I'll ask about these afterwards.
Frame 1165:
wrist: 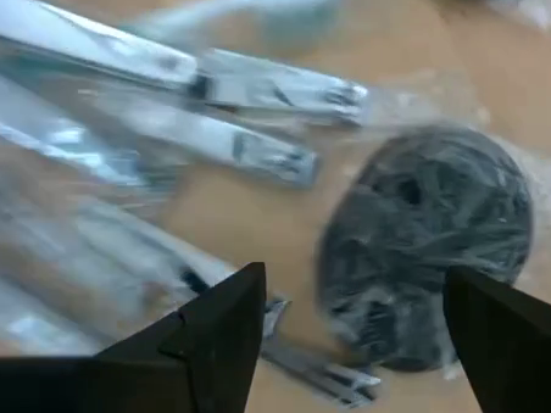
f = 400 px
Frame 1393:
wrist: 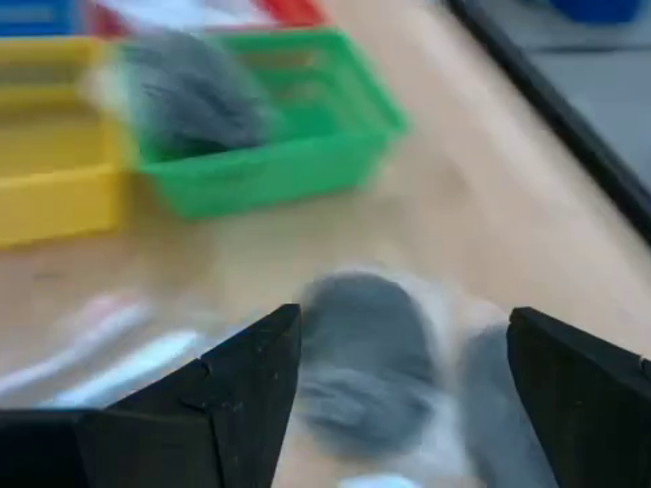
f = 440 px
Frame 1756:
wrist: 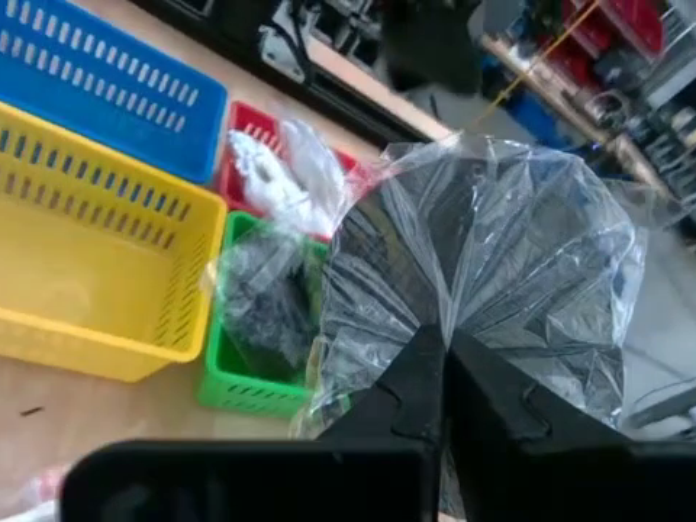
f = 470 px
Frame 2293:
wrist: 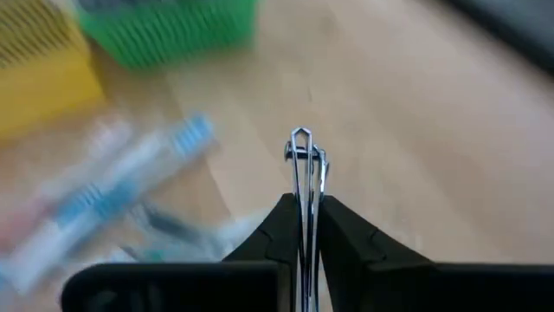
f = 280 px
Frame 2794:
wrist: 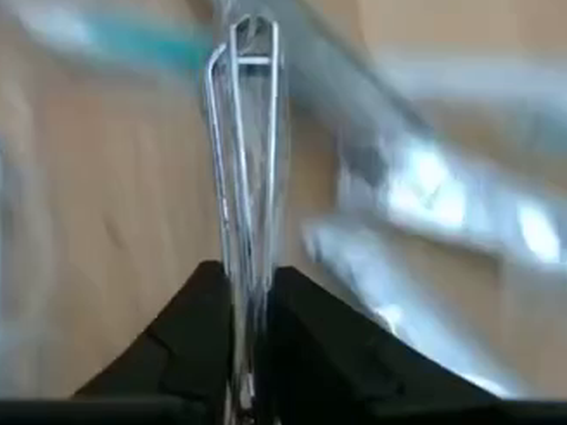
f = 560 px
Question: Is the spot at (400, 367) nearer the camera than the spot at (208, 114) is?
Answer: yes

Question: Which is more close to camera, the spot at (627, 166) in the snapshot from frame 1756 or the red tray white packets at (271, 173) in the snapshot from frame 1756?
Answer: the red tray white packets at (271, 173) in the snapshot from frame 1756

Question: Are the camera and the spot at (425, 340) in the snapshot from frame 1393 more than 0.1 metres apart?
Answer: yes

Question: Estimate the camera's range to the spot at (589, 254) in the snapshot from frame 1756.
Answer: 0.107 metres

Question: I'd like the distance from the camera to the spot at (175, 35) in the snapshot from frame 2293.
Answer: 0.243 metres

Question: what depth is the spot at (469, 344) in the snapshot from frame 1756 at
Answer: 0.090 metres

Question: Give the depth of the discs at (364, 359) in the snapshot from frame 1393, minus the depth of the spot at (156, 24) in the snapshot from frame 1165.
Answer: 0.079 metres

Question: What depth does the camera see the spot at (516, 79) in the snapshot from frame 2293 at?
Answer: 0.250 metres

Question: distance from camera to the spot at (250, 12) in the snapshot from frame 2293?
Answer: 0.246 metres

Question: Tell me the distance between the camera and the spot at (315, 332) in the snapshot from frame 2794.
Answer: 0.076 metres

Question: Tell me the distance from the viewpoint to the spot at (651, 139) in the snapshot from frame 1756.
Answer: 4.423 metres

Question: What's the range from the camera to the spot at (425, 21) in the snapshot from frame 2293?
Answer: 0.296 metres

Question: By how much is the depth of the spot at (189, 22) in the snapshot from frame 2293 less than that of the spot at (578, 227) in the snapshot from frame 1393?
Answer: 0.071 metres

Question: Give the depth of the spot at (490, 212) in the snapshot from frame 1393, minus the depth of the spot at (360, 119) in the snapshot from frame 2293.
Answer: 0.072 metres

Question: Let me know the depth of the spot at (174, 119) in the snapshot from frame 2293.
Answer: 0.237 metres

